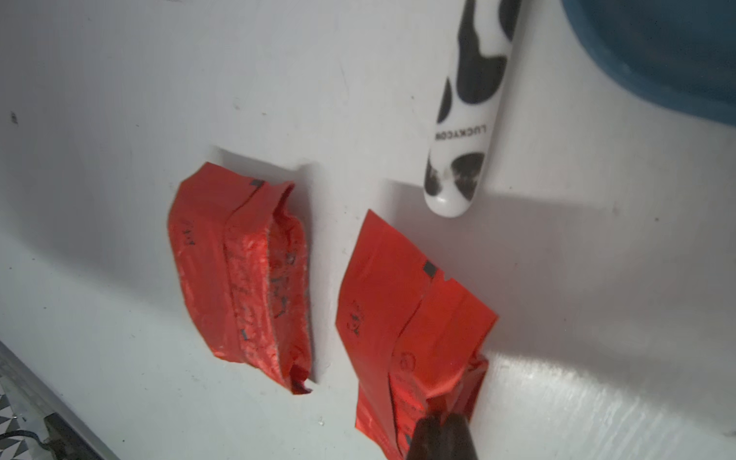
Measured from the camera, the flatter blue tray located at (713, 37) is 6.1 cm away.
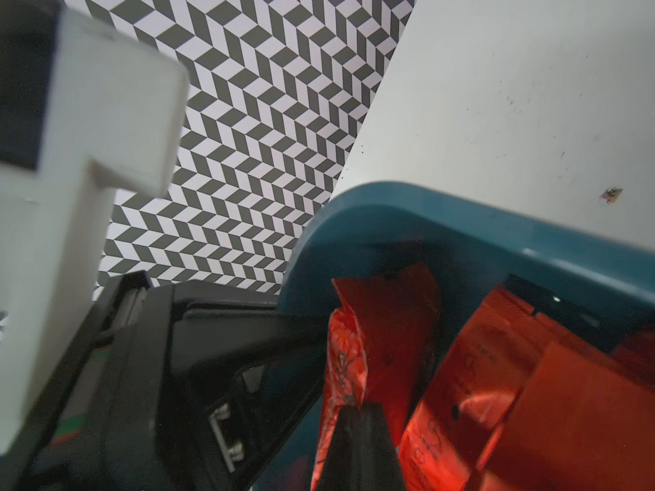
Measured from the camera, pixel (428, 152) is 28.6 cm away.
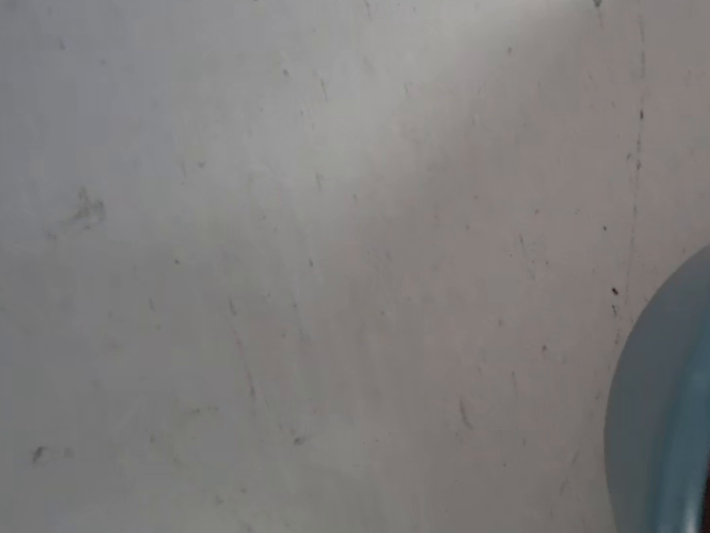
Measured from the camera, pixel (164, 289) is 13.6 cm away.
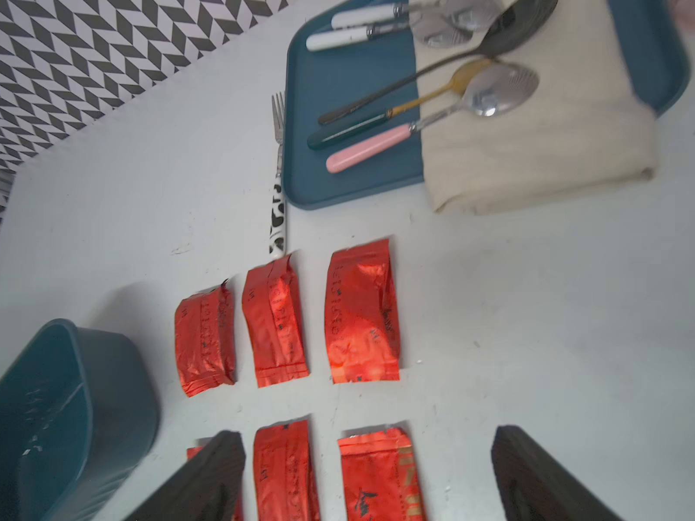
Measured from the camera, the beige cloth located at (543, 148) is 20.3 cm away.
